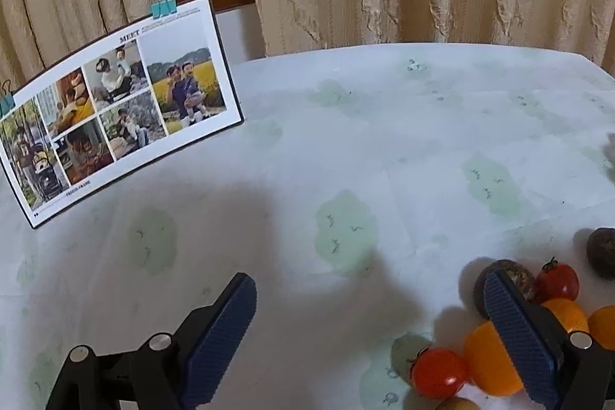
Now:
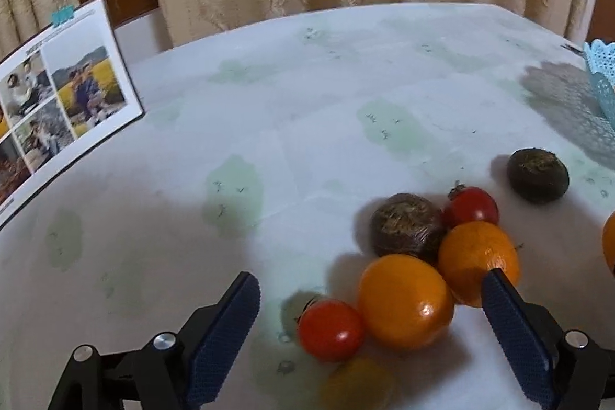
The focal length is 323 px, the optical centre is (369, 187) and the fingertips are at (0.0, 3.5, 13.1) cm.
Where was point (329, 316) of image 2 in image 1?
[441, 363]
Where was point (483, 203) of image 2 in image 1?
[570, 279]
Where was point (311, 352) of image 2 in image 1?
[421, 390]
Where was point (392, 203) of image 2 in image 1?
[499, 271]
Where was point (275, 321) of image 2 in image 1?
[385, 358]
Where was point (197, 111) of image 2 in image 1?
[302, 133]
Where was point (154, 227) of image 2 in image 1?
[263, 251]
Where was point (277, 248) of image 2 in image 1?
[390, 293]
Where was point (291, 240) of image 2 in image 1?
[403, 287]
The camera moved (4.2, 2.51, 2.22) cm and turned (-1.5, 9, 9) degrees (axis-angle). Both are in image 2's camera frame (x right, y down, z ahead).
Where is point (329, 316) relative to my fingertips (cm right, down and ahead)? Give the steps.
Match in image 1: (441, 363)
Lens distortion: too large to triangulate
Estimated depth ~ 11.7 cm
Right of the camera ~ -1.5 cm
Down from the camera ~ 5.0 cm
From the fingertips = (right, down, depth) - fingertips = (-1.5, 5.0, 11.7) - (0.0, 3.5, 13.1) = (-1.5, 1.5, -1.4) cm
Between the fingers? maybe
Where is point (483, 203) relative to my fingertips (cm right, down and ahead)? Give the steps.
Match in image 1: (570, 279)
Lens distortion: too large to triangulate
Estimated depth ~ 15.5 cm
Right of the camera ~ 5.7 cm
Down from the camera ~ 0.8 cm
From the fingertips = (right, down, depth) - fingertips = (5.7, 0.8, 15.5) - (0.0, 3.5, 13.1) = (5.7, -2.7, 2.4) cm
Between the fingers? no
